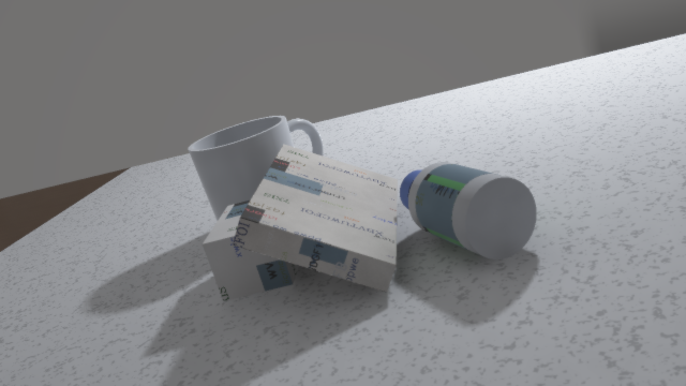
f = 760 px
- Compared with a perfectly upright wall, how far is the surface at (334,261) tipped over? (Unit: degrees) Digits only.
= 0
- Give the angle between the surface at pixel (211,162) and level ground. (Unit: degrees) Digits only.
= 88
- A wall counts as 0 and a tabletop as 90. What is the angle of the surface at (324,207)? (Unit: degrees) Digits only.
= 57
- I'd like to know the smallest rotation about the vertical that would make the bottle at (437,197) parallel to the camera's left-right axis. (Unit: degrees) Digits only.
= 67
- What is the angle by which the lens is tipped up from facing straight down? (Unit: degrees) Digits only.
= 74
